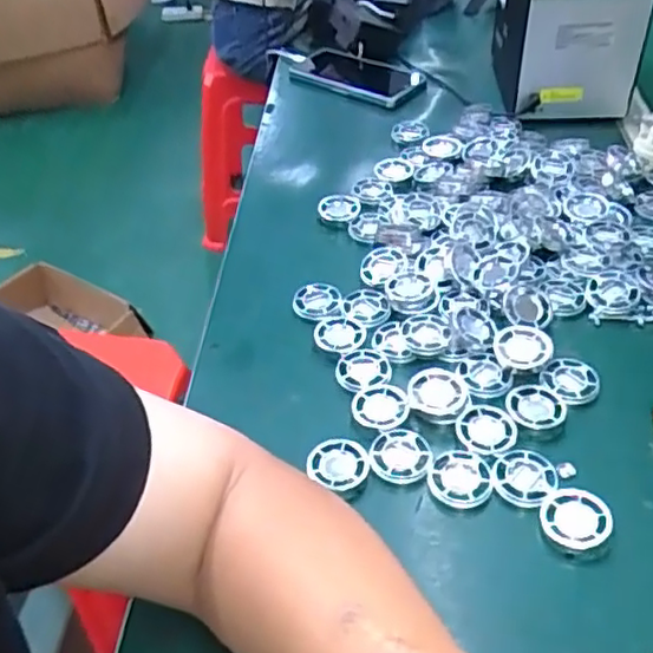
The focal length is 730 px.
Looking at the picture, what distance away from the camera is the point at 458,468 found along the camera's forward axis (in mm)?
473

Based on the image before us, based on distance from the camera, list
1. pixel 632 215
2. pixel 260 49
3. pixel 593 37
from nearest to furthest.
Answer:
pixel 632 215 → pixel 593 37 → pixel 260 49

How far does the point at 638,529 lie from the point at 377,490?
0.16 metres

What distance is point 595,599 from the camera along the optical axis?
1.362 ft

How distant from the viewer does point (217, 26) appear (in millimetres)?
1514

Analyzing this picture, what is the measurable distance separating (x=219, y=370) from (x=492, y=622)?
10.63 inches

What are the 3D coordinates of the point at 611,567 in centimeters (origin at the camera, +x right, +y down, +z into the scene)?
(16.3, 13.8, 42.6)

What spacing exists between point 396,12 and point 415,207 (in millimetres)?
433

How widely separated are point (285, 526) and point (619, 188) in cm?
50.5

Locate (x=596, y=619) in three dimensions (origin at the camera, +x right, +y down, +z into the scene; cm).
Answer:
(14.7, 15.9, 40.7)

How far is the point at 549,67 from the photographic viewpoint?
78.8 cm

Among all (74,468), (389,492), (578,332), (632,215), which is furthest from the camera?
(632,215)

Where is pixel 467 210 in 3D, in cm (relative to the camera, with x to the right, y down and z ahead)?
(12.4, -10.3, 64.7)

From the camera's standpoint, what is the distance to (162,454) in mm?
335

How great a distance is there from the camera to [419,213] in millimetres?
659

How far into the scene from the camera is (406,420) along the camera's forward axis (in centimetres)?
49.6

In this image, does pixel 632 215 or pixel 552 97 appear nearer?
pixel 632 215

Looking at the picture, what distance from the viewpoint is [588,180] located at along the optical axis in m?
0.69

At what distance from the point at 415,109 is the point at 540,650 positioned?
1.963 feet

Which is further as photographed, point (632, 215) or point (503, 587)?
point (632, 215)

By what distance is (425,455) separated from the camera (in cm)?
47.8

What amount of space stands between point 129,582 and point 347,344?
0.841ft

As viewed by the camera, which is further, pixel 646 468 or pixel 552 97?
pixel 552 97
